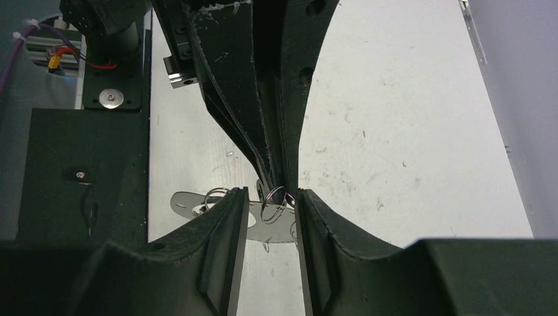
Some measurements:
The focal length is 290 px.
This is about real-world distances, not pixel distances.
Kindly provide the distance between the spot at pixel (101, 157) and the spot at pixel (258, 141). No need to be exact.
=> 31 centimetres
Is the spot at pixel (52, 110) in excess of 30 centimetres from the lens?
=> Yes
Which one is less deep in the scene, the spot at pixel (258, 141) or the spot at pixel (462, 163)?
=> The spot at pixel (258, 141)
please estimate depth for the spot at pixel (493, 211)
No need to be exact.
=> 55 centimetres
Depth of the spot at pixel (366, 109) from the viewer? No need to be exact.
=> 52 centimetres
